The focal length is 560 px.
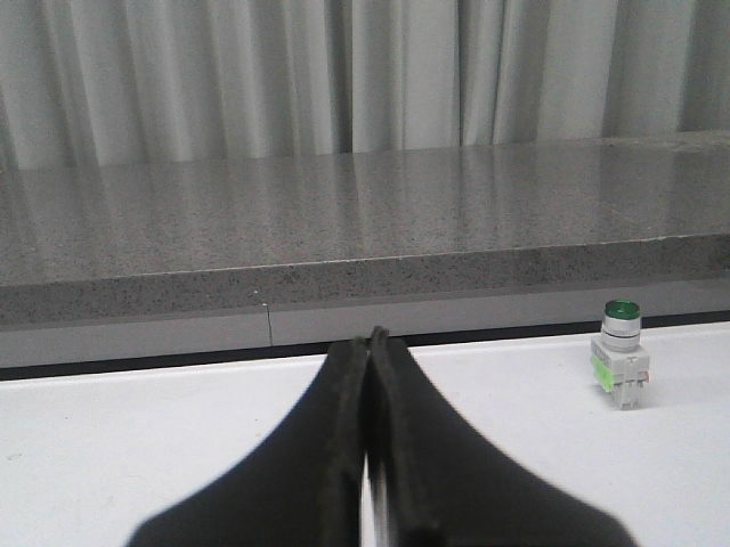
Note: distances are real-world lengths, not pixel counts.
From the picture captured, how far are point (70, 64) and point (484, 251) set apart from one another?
2.973 ft

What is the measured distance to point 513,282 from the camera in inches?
20.84

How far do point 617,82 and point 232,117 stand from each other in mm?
777

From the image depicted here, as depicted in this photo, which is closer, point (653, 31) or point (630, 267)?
point (630, 267)

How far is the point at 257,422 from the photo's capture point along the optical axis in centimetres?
45.2

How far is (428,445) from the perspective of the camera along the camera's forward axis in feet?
0.25

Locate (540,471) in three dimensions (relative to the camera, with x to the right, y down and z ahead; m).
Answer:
(0.117, 0.151, 0.381)

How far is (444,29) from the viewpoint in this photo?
40.80 inches

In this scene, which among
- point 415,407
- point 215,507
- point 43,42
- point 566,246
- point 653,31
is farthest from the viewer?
point 653,31

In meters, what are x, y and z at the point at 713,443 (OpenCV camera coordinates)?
(0.242, 0.136, 0.392)

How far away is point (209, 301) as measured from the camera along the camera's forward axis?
522mm

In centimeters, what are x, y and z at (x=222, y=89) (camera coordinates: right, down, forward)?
(-27.1, -30.0, 106.2)

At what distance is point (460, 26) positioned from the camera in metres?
1.06

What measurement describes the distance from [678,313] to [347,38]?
0.75 m

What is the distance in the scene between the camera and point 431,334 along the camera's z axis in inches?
21.93

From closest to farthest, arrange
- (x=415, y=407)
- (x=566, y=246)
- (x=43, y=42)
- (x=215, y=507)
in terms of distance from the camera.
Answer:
(x=215, y=507) < (x=415, y=407) < (x=566, y=246) < (x=43, y=42)

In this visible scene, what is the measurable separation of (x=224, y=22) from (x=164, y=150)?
0.27m

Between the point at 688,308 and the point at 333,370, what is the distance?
55.7 cm

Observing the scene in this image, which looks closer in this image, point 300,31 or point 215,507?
point 215,507

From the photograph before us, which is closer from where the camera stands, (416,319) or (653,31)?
(416,319)

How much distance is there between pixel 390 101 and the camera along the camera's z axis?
111.3 cm

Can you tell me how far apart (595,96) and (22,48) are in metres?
1.08

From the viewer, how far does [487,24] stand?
1.04m
